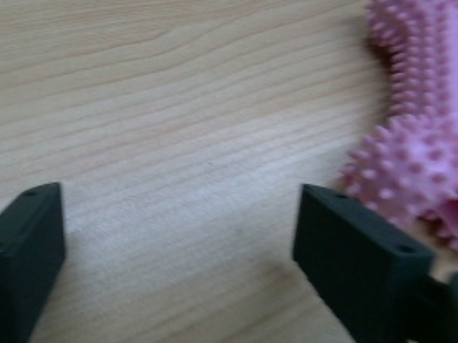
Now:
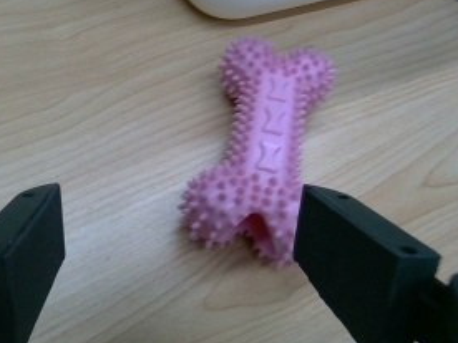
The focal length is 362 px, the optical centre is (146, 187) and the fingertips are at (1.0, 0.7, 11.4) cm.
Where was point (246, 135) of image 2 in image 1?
[441, 81]
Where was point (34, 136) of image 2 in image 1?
[131, 71]
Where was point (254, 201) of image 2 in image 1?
out of view
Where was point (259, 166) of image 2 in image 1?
out of view
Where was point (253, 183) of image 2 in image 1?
out of view
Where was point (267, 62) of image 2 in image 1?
out of view
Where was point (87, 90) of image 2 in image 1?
[194, 24]
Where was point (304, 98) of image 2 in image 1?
out of view
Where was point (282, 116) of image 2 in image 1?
out of view
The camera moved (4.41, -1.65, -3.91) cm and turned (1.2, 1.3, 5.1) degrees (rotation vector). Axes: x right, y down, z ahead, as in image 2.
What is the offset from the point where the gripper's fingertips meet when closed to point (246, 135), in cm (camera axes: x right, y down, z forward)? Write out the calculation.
In image 1: (441, 81)
Lens distortion: small
Corrected for the turn = (441, 81) rotated by (-1.2, -1.3, -5.1) degrees = (416, 66)
Shift in x = 416 − 246 = 170 px
Pixels from centre = 416 − 146 = 270 px
Depth = (focal length × move right − pixels from centre × move ahead) / shift = (362 × 4.41 − 270 × (-3.91)) / 170 = (1596.42 − (-1055.7)) / 170 = 2652.12 / 170 = 15.6 cm
Right of the camera = (x − centre x) × depth / focal length = (246 − 146) × 15.6 / 362 = 4.3 cm
Down from the camera = (y − centre y) × depth / focal length = (135 − 187) × 15.6 / 362 = -2.2 cm
Offset = (right, down, depth) − fingertips = (4.3, -2.2, 15.6) − (1.0, 0.7, 11.4) = (3.3, -2.9, 4.2) cm
Between the fingers? no
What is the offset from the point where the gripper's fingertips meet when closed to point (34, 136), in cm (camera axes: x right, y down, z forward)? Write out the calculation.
In image 1: (131, 71)
Lens distortion: small
Corrected for the turn = (131, 71) rotated by (-1.2, -1.3, -5.1) degrees = (113, 81)
Shift in x = 113 − 34 = 79 px
Pixels from centre = 113 − 146 = -33 px
Depth = (focal length × move right − pixels from centre × move ahead) / shift = (362 × 4.41 − (-33) × (-3.91)) / 79 = (1596.42 − 129.03) / 79 = 1467.39 / 79 = 18.6 cm
Right of the camera = (x − centre x) × depth / focal length = (34 − 146) × 18.6 / 362 = -5.8 cm
Down from the camera = (y − centre y) × depth / focal length = (136 − 187) × 18.6 / 362 = -2.6 cm
Offset = (right, down, depth) − fingertips = (-5.8, -2.6, 18.6) − (1.0, 0.7, 11.4) = (-6.8, -3.3, 7.2) cm
Between the fingers? no
